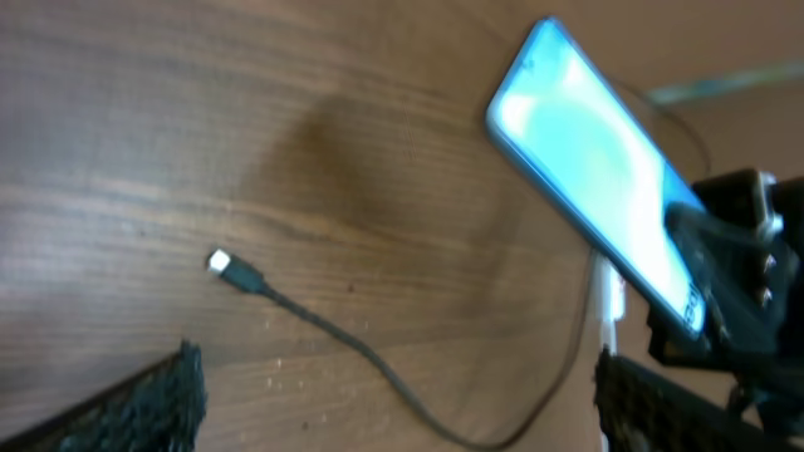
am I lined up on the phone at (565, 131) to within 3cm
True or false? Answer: False
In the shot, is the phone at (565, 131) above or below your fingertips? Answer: Above
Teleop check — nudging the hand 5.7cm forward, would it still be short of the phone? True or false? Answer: True
